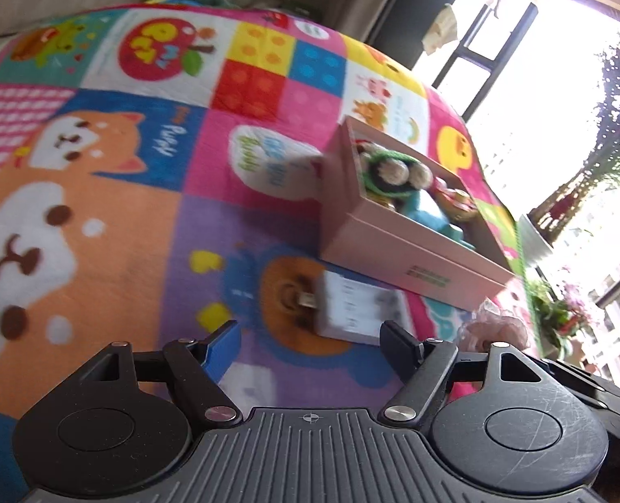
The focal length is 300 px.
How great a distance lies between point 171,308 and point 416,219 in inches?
9.27

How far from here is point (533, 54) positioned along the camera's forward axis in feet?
5.44

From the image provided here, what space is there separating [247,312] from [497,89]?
2.98 metres

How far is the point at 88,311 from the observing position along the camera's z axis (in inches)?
5.45

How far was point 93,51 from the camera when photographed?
0.28 m

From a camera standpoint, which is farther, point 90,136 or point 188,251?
point 90,136

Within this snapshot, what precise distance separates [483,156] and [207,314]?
2848mm

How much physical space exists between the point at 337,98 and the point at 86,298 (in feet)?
1.48

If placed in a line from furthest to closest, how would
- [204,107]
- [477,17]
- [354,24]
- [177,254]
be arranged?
1. [477,17]
2. [354,24]
3. [204,107]
4. [177,254]

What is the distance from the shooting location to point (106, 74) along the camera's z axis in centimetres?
29.6

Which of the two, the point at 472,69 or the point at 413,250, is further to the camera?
the point at 472,69

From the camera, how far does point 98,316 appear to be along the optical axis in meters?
0.14

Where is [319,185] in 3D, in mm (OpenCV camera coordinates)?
(10, -74, 336)

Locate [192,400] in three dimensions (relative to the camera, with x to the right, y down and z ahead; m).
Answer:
(-0.029, 0.037, 0.065)

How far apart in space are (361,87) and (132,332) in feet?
1.65

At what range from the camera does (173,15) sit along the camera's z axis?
338 millimetres

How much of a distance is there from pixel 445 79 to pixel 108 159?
3469 millimetres

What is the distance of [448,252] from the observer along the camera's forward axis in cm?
24.3

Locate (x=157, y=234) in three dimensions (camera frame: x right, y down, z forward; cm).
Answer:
(-10.9, -1.2, 19.8)

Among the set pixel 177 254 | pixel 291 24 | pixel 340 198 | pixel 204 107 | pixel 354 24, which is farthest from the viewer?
pixel 354 24

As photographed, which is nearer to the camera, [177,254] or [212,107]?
[177,254]

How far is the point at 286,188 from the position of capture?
0.30 metres

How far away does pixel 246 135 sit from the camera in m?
0.35
